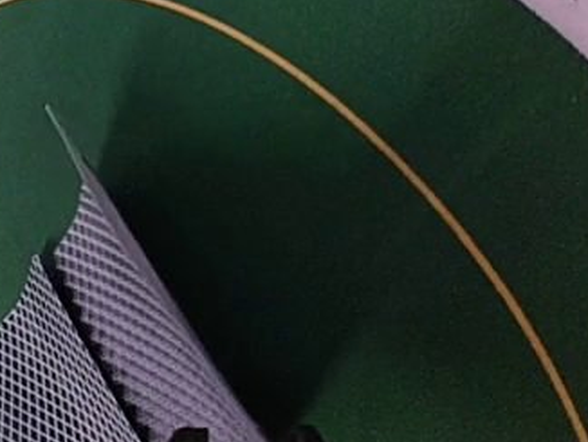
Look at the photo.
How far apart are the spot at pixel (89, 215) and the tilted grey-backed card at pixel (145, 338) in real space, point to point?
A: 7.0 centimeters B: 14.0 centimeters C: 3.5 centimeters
C: 3.5 centimeters
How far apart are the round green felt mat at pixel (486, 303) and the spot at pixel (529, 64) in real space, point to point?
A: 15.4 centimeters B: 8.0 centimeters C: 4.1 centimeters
C: 4.1 centimeters
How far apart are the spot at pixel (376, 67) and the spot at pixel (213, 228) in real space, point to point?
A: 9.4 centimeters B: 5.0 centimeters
B: 5.0 centimeters
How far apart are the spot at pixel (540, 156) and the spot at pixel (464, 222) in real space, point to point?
1.7 centimeters
